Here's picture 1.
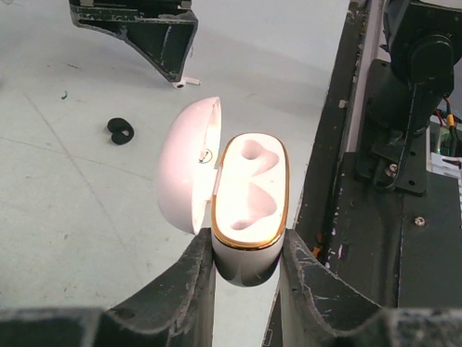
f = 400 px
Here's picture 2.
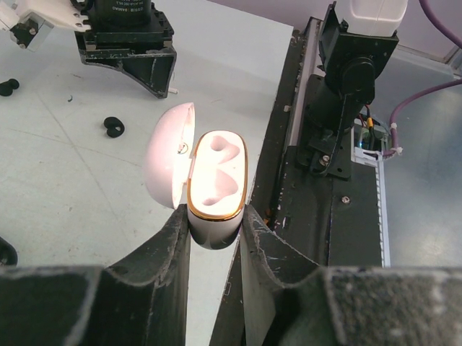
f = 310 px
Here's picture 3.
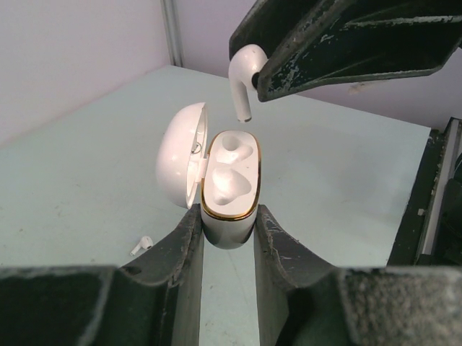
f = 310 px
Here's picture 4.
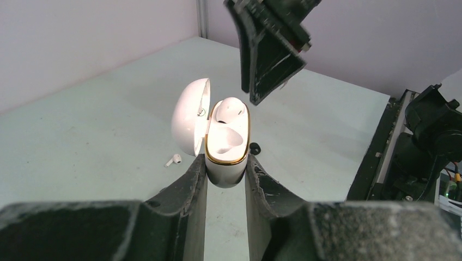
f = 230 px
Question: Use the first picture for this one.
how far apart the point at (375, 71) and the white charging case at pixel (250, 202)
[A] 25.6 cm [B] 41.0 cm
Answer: B

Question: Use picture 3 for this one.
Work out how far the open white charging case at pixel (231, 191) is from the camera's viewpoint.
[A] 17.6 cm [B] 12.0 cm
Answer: B

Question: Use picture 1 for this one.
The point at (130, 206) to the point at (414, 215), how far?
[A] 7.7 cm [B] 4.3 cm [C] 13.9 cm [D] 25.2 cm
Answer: D

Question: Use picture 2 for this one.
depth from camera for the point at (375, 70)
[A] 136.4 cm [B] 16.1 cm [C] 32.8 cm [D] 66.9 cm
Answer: C

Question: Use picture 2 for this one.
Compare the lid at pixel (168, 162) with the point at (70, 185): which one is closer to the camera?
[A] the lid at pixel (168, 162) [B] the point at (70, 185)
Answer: A

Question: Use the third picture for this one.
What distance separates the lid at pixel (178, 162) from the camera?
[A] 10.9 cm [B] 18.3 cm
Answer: A

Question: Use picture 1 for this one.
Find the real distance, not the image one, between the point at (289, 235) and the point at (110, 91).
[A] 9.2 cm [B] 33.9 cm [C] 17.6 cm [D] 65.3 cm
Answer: B

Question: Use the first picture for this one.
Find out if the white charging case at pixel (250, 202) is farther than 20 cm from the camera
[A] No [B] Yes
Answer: A

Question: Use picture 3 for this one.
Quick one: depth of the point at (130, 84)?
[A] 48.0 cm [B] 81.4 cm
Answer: B

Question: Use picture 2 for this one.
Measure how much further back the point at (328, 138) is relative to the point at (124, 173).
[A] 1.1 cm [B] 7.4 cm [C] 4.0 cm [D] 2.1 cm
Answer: B

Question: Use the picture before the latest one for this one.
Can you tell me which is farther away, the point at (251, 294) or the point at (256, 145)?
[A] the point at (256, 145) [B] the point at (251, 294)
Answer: B

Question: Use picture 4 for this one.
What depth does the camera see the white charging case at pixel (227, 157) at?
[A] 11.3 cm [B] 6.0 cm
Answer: A

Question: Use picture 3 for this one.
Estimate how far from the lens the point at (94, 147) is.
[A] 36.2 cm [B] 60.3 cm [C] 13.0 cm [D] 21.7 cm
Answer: B

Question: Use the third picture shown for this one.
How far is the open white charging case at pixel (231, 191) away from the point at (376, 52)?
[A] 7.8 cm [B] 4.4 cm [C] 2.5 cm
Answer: A

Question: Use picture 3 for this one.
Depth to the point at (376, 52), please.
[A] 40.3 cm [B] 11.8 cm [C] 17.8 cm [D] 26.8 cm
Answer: B

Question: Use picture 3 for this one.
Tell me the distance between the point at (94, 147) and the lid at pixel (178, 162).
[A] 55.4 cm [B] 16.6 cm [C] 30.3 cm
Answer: A

